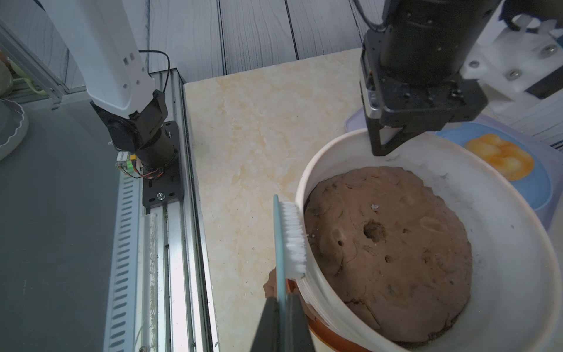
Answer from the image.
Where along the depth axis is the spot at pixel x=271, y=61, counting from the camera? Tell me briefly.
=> Maybe 62.5 centimeters.
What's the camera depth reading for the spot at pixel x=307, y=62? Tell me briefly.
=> Maybe 56.4 centimeters.
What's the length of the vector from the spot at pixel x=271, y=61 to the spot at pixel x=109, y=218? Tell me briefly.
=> About 57.4 centimeters.
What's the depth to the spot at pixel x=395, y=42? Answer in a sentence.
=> It's roughly 13.3 centimeters from the lens.
